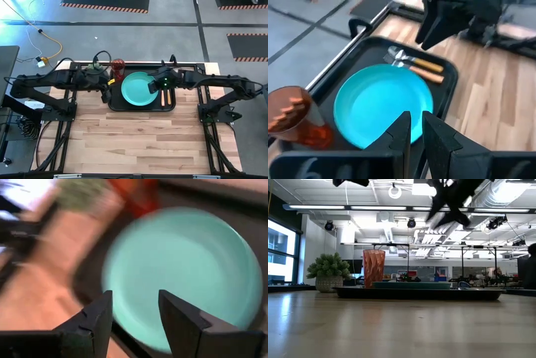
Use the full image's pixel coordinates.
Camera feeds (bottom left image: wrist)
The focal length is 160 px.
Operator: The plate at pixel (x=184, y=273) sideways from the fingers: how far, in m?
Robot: right by 0.106 metres
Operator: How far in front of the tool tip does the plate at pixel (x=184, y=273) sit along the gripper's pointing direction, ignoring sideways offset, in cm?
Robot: 18.5 centimetres
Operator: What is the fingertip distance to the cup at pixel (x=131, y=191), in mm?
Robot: 272 millimetres
